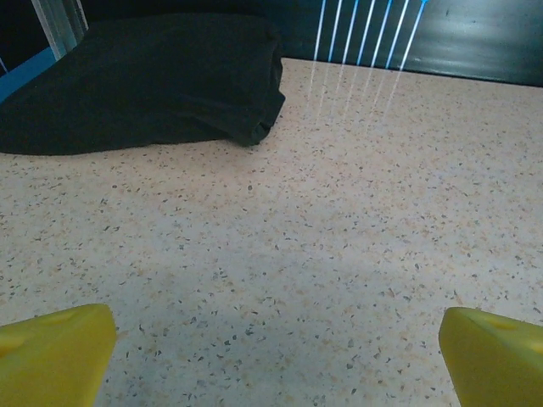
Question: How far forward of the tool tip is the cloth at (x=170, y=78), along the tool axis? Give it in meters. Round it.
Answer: 0.21

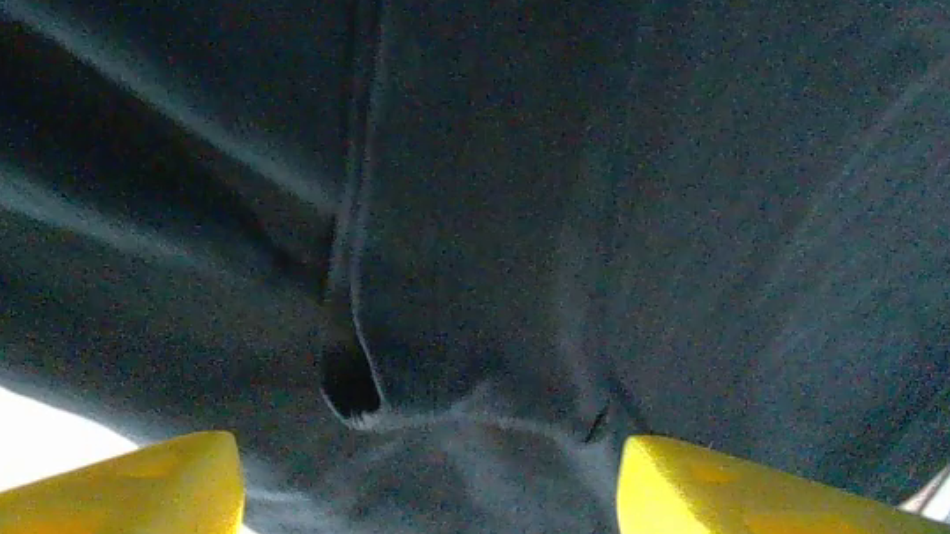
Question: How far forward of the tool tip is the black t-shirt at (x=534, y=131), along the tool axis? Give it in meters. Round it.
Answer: 0.09

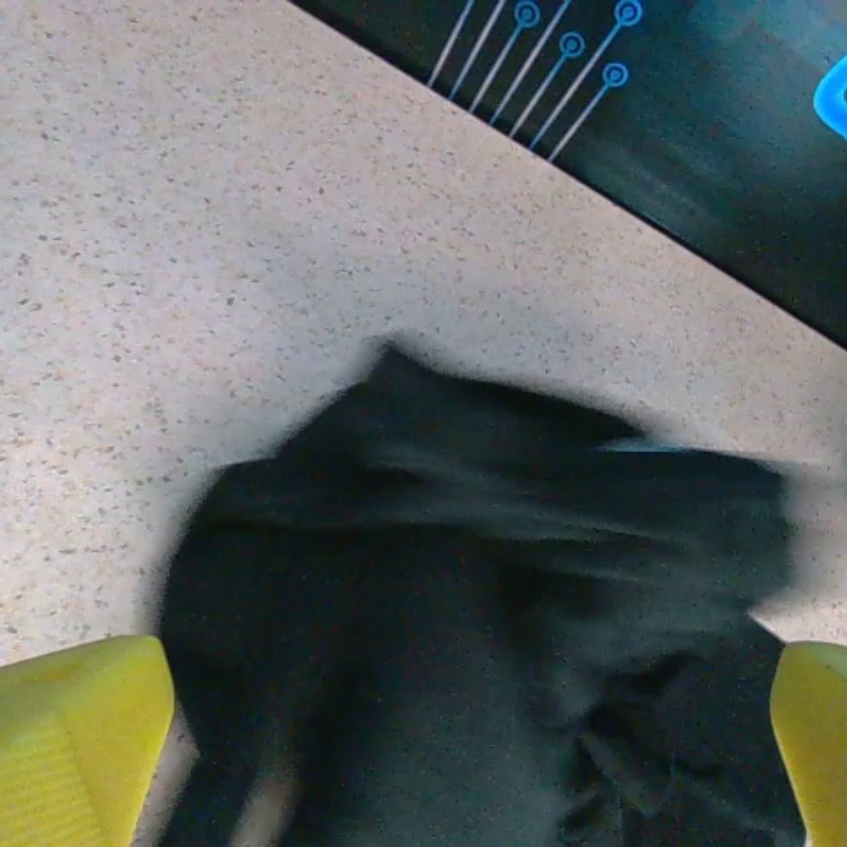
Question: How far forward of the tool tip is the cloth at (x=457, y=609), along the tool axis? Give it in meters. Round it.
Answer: 0.13

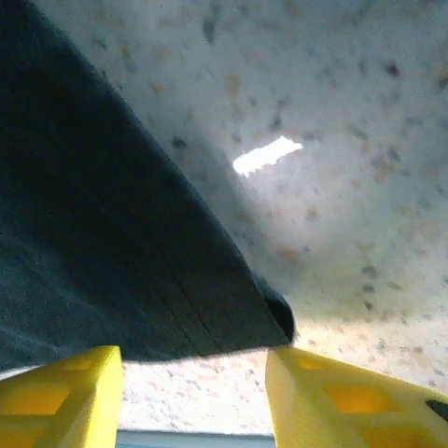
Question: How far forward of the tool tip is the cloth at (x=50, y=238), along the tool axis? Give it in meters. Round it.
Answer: 0.01

